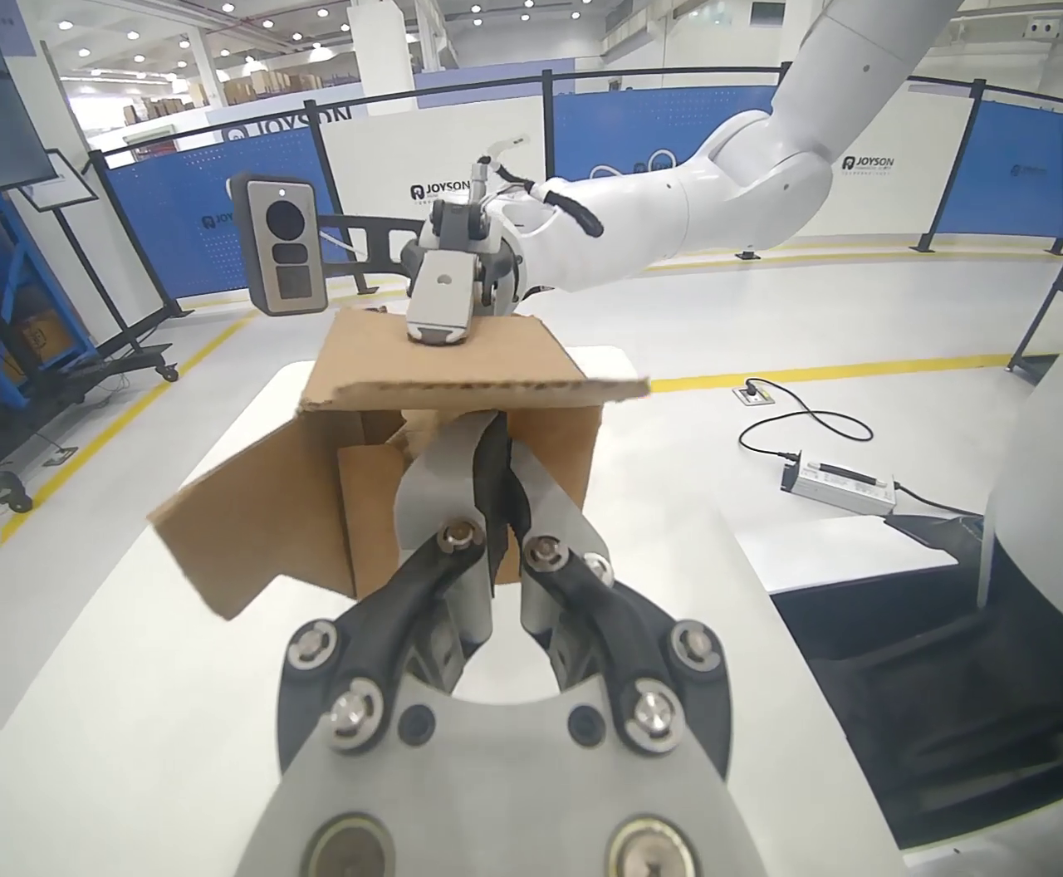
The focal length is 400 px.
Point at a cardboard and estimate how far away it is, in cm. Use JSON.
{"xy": [304, 503], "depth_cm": 11.2}
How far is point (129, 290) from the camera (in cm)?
263.3
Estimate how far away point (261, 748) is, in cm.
24.7
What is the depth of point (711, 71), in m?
2.364
